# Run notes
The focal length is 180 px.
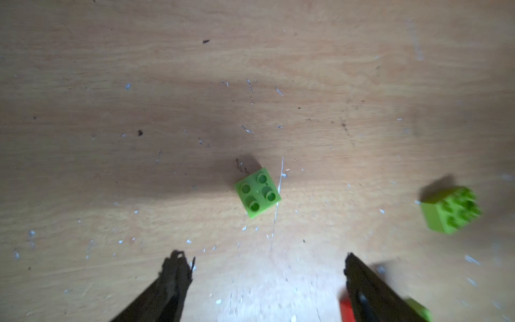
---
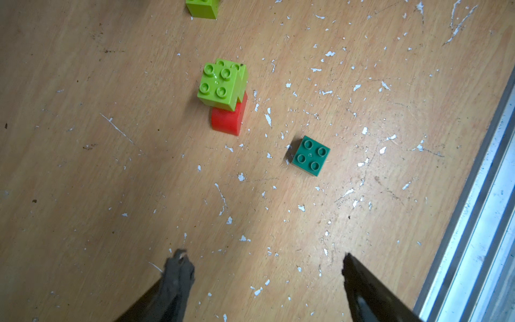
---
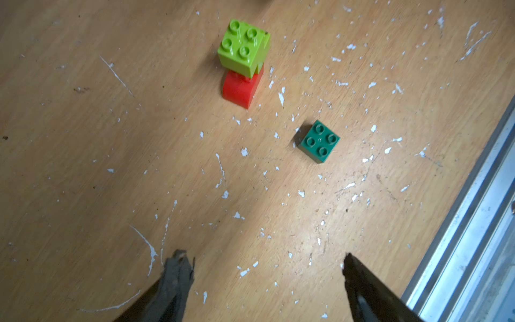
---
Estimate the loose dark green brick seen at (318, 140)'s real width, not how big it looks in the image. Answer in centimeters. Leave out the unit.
3.1
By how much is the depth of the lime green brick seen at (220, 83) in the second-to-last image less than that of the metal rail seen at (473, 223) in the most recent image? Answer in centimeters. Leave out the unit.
4.6
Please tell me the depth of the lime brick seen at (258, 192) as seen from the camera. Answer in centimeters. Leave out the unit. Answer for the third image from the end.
15.6
